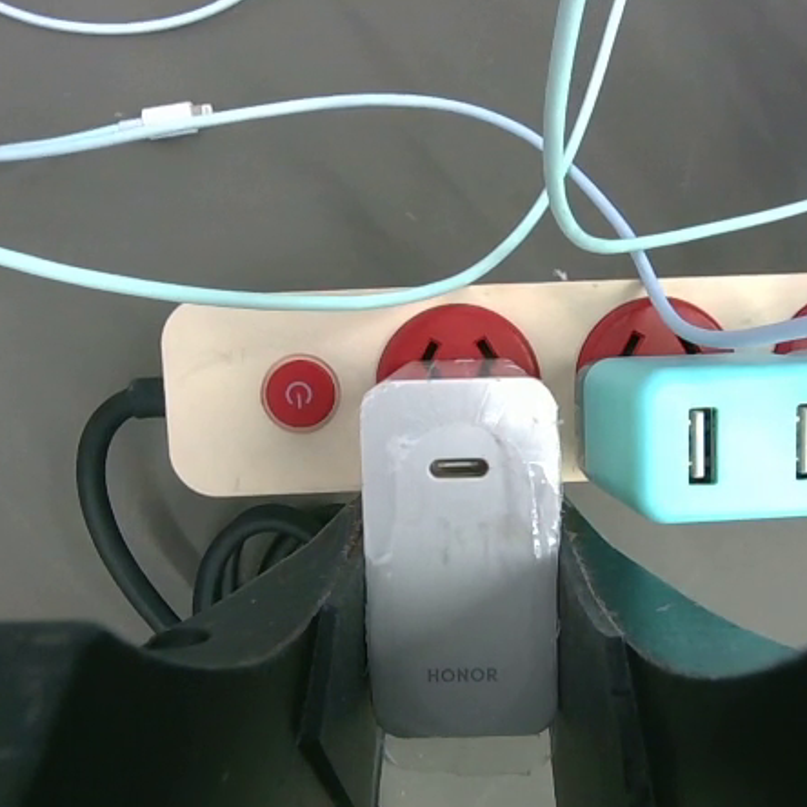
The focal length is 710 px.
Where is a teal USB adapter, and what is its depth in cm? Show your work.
Location: (722, 438)
Endpoints: (723, 357), (728, 519)
Apparent span = √((728 - 723)² + (519 - 357)²) = 162 px
True span ≈ 2.6 cm
Depth = focal length × true span / apparent span = 710 × 2.6 / 162 = 11.4 cm
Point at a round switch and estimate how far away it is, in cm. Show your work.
Location: (300, 389)
Endpoints: (262, 393), (337, 393)
Apparent span = 337 - 262 = 75 px
True span ≈ 1.6 cm
Depth = focal length × true span / apparent span = 710 × 1.6 / 75 = 15.1 cm
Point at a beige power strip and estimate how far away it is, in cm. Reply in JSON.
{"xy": [228, 449], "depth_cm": 15.5}
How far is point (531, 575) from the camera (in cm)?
10.6
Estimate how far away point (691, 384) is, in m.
0.112
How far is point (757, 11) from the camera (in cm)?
29.7
